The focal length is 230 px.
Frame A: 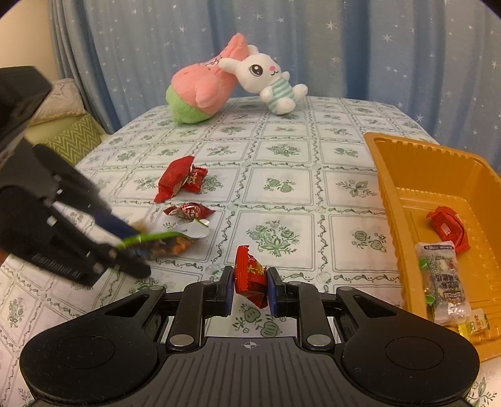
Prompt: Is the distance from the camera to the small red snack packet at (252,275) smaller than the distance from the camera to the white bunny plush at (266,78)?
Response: Yep.

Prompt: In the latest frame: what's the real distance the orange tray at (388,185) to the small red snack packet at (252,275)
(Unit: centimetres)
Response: Best guess: 14.4 cm.

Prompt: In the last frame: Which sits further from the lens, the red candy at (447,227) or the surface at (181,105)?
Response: The surface at (181,105) lies farther out.

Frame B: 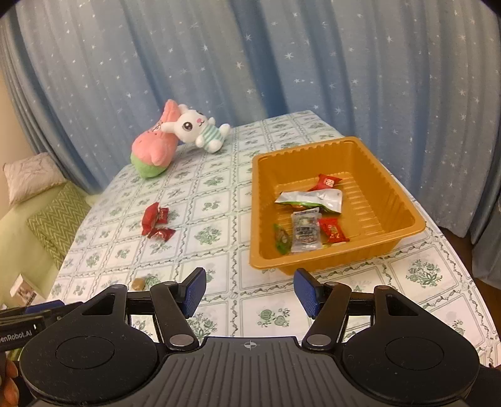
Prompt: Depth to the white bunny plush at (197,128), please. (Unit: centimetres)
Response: It's about 63.2 cm away.

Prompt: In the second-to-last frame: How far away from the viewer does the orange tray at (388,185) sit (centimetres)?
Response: Close to 17.8 cm.

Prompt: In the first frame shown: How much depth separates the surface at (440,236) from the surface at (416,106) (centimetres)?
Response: Roughly 37.2 cm.

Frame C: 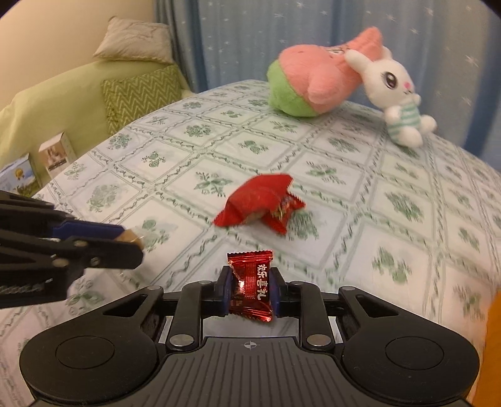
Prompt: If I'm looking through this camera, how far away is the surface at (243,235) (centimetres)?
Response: About 20.0 cm.

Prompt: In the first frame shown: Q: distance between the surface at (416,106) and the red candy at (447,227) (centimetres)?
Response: Close to 63.2 cm.

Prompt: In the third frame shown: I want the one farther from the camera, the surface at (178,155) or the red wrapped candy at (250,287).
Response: The more distant is the surface at (178,155).

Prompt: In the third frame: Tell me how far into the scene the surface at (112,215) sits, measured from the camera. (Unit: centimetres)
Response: About 21.5 cm.

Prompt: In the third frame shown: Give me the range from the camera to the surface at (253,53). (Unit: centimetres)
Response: 78.8 cm from the camera.

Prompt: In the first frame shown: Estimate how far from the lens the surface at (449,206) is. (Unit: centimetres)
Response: I'd say 23.4 cm.

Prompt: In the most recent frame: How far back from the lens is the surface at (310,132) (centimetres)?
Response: It's roughly 33.8 cm from the lens.

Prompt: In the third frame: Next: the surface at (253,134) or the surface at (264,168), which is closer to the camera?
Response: The surface at (264,168) is nearer.

